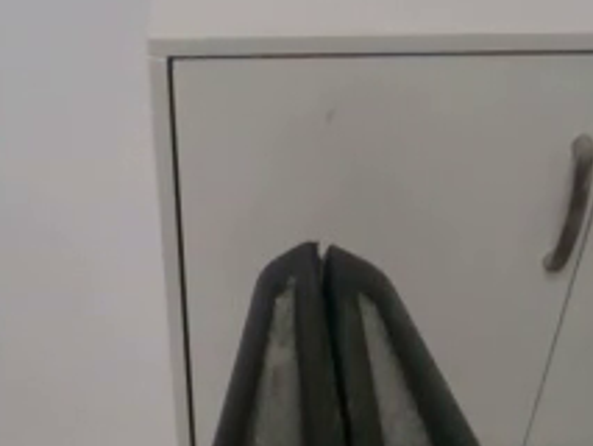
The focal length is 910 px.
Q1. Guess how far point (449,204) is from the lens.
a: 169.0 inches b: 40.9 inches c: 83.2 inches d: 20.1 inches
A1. d: 20.1 inches

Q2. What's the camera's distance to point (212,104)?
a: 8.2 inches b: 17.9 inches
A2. b: 17.9 inches

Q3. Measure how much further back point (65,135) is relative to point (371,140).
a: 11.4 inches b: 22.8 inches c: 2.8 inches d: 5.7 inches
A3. a: 11.4 inches

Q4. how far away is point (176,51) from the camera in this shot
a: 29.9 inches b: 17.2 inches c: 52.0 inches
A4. b: 17.2 inches

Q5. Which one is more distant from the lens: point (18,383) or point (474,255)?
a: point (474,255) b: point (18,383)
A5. b: point (18,383)

